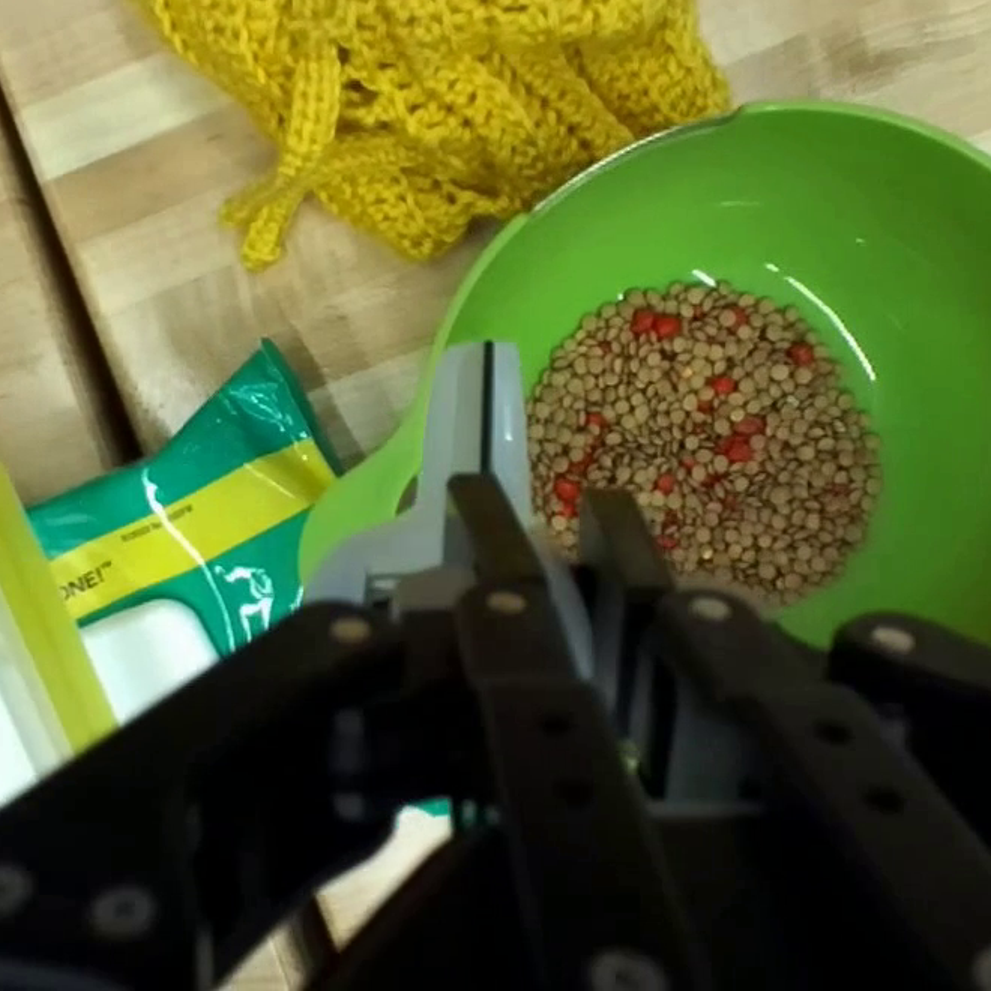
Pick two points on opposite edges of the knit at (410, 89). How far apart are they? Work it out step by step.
Real size ≈ 15.9 cm
Endpoints: (224, 89), (725, 89)
Apparent size = 725 − 224 = 501 px
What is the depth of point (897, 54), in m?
0.37
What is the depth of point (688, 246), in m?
0.36
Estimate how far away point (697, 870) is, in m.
0.09
